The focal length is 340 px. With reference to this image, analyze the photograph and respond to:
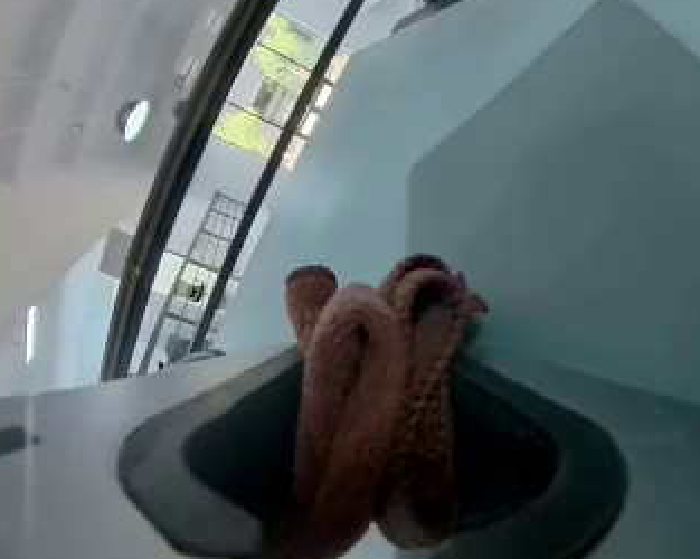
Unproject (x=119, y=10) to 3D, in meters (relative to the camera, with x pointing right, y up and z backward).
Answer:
(-3.110, 3.195, -2.977)

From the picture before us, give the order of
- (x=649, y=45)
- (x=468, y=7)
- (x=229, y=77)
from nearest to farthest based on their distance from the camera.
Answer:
(x=649, y=45), (x=468, y=7), (x=229, y=77)

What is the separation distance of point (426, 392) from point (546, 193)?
8.0 centimetres

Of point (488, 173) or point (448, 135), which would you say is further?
point (448, 135)

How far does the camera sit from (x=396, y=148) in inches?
9.74

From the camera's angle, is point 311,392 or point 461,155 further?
point 461,155

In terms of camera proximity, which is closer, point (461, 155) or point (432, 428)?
point (432, 428)

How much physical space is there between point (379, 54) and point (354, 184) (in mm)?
239

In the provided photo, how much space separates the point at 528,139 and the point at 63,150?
5565 mm

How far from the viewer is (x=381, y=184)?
253 millimetres

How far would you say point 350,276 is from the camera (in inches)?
10.01

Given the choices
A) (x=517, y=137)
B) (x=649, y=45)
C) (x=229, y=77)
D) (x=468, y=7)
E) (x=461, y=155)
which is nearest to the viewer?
(x=649, y=45)

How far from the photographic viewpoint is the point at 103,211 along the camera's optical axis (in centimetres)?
482.3

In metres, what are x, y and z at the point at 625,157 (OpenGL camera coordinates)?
(0.086, 0.033, -0.082)

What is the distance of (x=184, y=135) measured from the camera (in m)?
0.669

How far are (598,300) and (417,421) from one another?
2.37 inches

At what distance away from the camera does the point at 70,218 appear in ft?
13.824

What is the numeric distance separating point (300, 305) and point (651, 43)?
0.147 meters

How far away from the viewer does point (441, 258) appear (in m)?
0.156

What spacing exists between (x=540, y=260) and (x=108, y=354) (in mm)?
1103

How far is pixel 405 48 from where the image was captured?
1.003 feet

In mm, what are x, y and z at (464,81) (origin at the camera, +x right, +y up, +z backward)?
(75, 127, -187)

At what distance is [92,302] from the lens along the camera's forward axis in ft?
16.461
